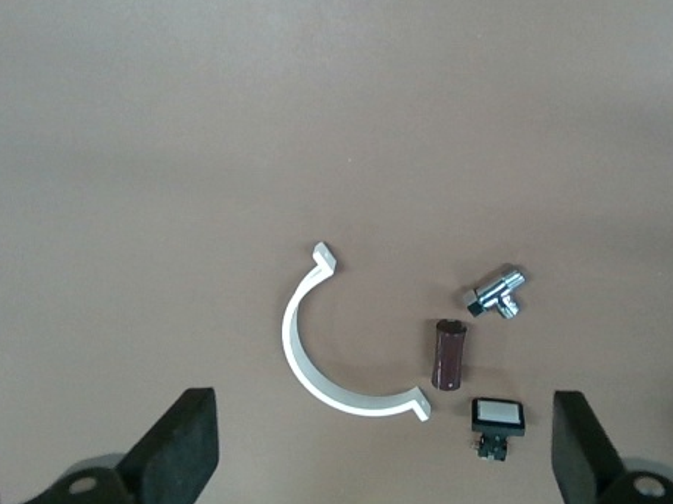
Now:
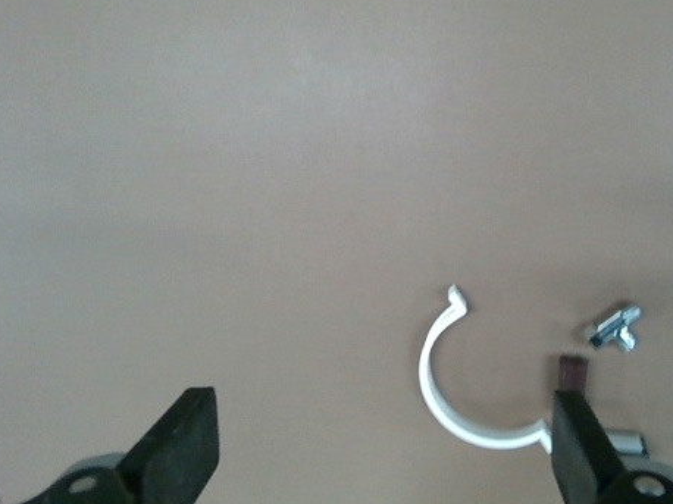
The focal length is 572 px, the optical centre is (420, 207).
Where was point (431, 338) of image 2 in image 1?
[296, 299]
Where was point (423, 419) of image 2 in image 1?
[289, 384]
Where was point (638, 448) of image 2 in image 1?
[515, 419]
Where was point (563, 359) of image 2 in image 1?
[440, 325]
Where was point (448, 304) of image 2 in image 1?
[315, 264]
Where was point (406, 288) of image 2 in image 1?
[268, 243]
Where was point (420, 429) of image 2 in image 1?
[286, 395]
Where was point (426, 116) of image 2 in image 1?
[290, 42]
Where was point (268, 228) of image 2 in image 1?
[105, 168]
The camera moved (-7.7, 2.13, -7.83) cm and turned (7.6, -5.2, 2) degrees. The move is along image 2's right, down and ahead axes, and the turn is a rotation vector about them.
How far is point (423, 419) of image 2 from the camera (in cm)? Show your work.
Same point in image 1: (289, 384)
Lens distortion: small
Without the rotation = (289, 384) rotated by (-7.6, 5.2, -2) degrees = (345, 471)
Disparity in x = 345 - 423 = -78 px
Pixels from centre = 345 - 420 = -75 px
Depth = (focal length · move right - pixels from centre · move ahead) / disparity = (572 · (-7.7) - (-75) · (-7.83)) / (-78) = (-4404.4 - 587.25) / (-78) = -4991.65 / (-78) = 64.0 cm
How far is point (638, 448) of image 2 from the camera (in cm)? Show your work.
Same point in image 1: (515, 419)
Lens distortion: small
Without the rotation = (515, 419) rotated by (-7.6, 5.2, -2) degrees = (586, 511)
Disparity in y = 511 - 448 = 63 px
Pixels from centre = 511 - 207 = 304 px
Depth = (focal length · move down - pixels from centre · move ahead) / disparity = (572 · 2.13 - 304 · (-7.83)) / 63 = (1218.36 - (-2380.32)) / 63 = 3598.68 / 63 = 57.1 cm
